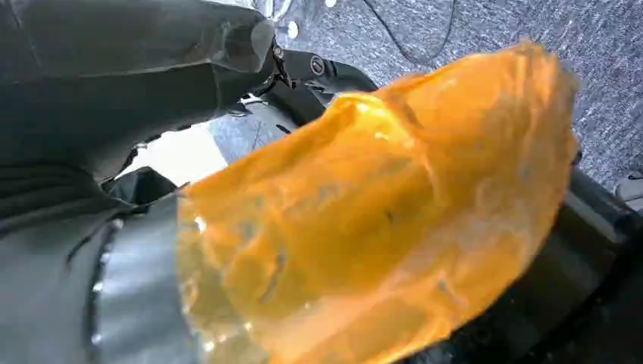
Give me the depth of point (588, 150). I need it in centimetres.
Answer: 38.0 centimeters
How far off is point (581, 133) from whoever took this picture (centimetres)?
Answer: 38.2 centimeters
Say the depth of point (497, 43). I need it in centimetres.
Answer: 43.2 centimeters
